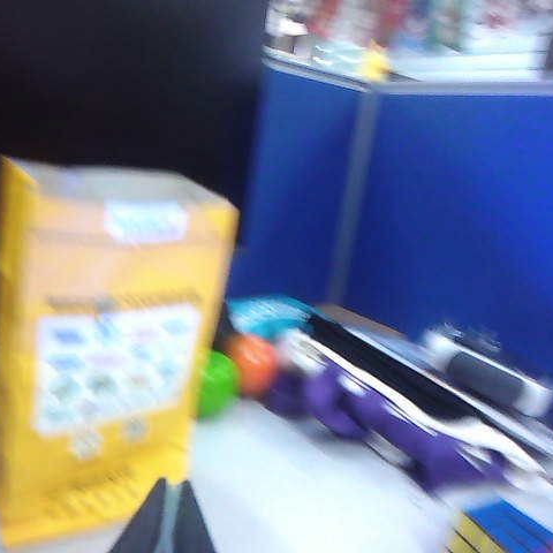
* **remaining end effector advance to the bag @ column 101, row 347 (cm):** 22.6
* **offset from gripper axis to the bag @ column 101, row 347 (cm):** 7.7 to the left / 13.7 down
